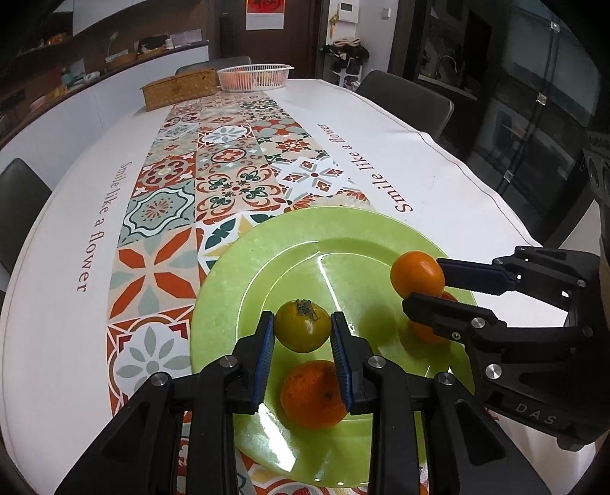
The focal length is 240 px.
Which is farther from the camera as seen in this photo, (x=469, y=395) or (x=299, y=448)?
(x=299, y=448)

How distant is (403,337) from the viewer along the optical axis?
15.6cm

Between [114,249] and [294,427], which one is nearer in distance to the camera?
[294,427]

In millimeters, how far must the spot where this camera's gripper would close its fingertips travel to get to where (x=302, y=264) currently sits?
66

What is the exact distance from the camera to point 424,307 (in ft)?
0.366

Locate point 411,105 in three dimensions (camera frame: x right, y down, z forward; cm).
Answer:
(28.9, -40.8, 47.5)

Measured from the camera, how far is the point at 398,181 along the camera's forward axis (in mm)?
294

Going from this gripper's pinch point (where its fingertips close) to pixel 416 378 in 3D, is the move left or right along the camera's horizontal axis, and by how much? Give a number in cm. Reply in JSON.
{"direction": "right", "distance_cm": 4.2}

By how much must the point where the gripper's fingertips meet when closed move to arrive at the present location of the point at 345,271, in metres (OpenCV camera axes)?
(0.036, -0.024, 0.058)

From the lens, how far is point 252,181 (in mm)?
272

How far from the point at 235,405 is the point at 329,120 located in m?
0.503

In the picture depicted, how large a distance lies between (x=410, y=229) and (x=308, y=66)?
2.291 metres

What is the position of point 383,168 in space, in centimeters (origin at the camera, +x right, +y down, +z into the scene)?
(12.0, -13.4, 31.3)

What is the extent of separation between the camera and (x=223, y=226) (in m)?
0.222

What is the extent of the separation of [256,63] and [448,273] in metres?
2.284

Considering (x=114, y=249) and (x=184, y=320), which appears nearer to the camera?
(x=184, y=320)

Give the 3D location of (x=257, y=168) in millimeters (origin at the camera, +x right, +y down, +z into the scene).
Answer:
(-59, -119, 288)

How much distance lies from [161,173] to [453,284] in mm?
373

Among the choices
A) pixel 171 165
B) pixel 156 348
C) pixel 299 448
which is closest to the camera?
pixel 299 448

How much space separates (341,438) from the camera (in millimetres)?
108

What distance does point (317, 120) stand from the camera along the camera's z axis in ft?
1.372

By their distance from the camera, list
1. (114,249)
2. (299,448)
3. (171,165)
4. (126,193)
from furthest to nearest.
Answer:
(171,165)
(126,193)
(114,249)
(299,448)

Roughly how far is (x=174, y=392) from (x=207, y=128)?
467mm

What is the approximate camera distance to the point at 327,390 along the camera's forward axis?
104 mm

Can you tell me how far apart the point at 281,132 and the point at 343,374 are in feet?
1.301

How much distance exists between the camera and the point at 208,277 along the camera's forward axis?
0.523ft

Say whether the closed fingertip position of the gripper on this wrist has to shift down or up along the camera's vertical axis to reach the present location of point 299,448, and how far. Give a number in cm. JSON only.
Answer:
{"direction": "down", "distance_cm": 7.3}
